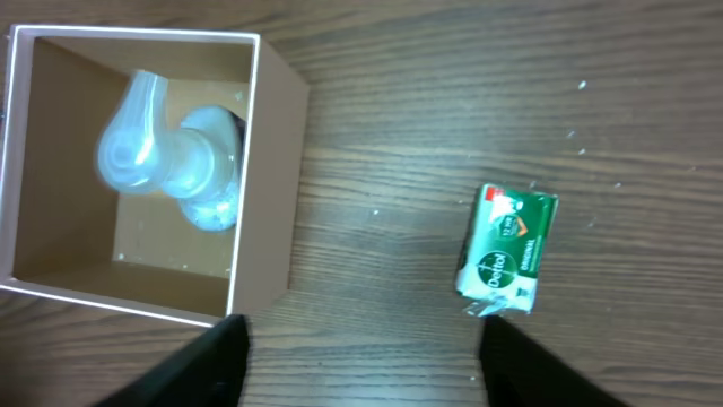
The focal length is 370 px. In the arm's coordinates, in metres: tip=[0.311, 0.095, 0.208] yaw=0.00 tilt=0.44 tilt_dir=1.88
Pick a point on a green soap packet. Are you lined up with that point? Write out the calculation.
Green soap packet: pixel (513, 218)
Going straight down, the gripper lands at: (396, 242)
Gap right in the picture ≈ 0.087 m
Gap up in the picture ≈ 0.022 m
Picture right, in the arm's axes = (cos(yaw), sin(yaw)) = (cos(0.00), sin(0.00)) = (1.000, 0.000)
Picture up, in the arm's axes = (-sin(yaw), cos(yaw)) = (0.000, 1.000)
Move = gap right · picture right + gap up · picture up = 0.087 · (1.000, 0.000) + 0.022 · (0.000, 1.000) = (0.087, 0.022) m
New position = tip + move = (0.311, 0.095) + (0.087, 0.022) = (0.398, 0.117) m
Length of the move = √(0.087² + 0.022²) = 0.090 m
Lined up (within 0.02 m)? 0.090 ≥ 0.02, so no
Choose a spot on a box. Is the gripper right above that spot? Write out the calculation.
Box: pixel (104, 249)
Going straight down, the gripper lands at: (396, 242)
Gap right in the picture ≈ -0.276 m
Gap up in the picture ≈ -0.014 m
Picture right, in the arm's axes = (cos(yaw), sin(yaw)) = (cos(0.00), sin(0.00)) = (1.000, 0.000)
Picture up, in the arm's axes = (-sin(yaw), cos(yaw)) = (0.000, 1.000)
Move = gap right · picture right + gap up · picture up = -0.276 · (1.000, 0.000) + (-0.014) · (0.000, 1.000) = (-0.276, -0.014) m
New position = tip + move = (0.311, 0.095) + (-0.276, -0.014) = (0.035, 0.081) m
Length of the move = √((-0.276)² + (-0.014)²) = 0.276 m
Lined up (within 0.02 m)? 0.276 ≥ 0.02, so no
